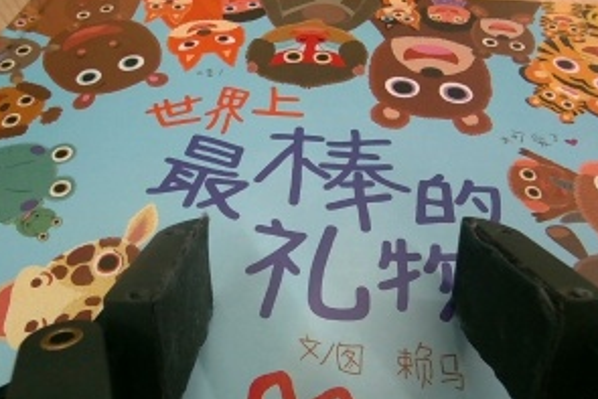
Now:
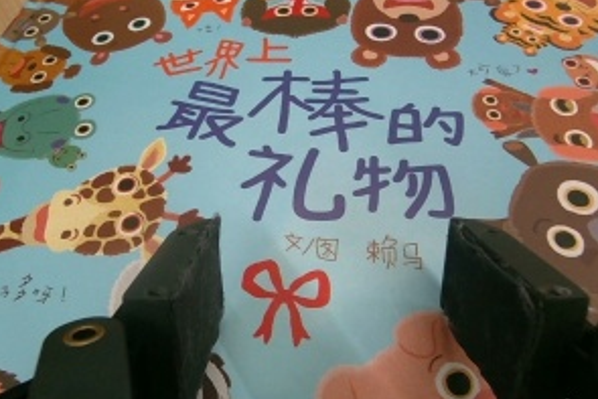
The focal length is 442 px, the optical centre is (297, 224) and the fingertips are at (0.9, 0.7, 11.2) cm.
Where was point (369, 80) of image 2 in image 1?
[392, 143]
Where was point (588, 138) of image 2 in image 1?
out of view
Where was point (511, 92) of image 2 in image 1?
[550, 165]
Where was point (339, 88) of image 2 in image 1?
[358, 151]
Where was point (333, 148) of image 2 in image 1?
[353, 227]
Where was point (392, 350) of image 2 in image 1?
out of view
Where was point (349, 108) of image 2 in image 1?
[371, 177]
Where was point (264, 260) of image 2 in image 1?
[274, 371]
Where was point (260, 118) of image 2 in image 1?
[268, 184]
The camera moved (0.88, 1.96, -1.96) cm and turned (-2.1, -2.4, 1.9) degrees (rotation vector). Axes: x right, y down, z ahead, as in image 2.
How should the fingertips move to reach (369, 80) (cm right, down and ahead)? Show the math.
Same point in image 1: (392, 143)
Lens distortion: small
With the camera's turn undone = (392, 143) rotated by (2.1, 2.4, -1.9) degrees = (409, 122)
Parallax in y = 122 - 80 = 42 px
Pixels from centre = 122 - 224 = -102 px
Depth = (focal length × move down - pixels from centre × move ahead) / parallax = (442 × 1.96 - (-102) × (-1.96)) / 42 = (866.32 - 199.92) / 42 = 666.4 / 42 = 15.9 cm
Right of the camera = (x - centre x) × depth / focal length = (369 - 297) × 15.9 / 442 = 2.6 cm
Down from the camera = (y - centre y) × depth / focal length = (80 - 224) × 15.9 / 442 = -5.2 cm
From the fingertips = (right, down, depth) - fingertips = (2.6, -5.2, 15.9) - (0.9, 0.7, 11.2) = (1.7, -5.9, 4.7) cm
Between the fingers? no
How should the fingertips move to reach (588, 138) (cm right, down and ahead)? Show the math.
Same point in image 1: out of view, so can't triangulate
Estimated depth ≈ 13.5 cm
Right of the camera = (x - centre x) × depth / focal length = (588 - 297) × 13.5 / 442 = 8.9 cm
Down from the camera = (y - centre y) × depth / focal length = (138 - 224) × 13.5 / 442 = -2.6 cm
From the fingertips = (right, down, depth) - fingertips = (8.9, -2.6, 13.5) - (0.9, 0.7, 11.2) = (8.0, -3.3, 2.3) cm
Between the fingers? no
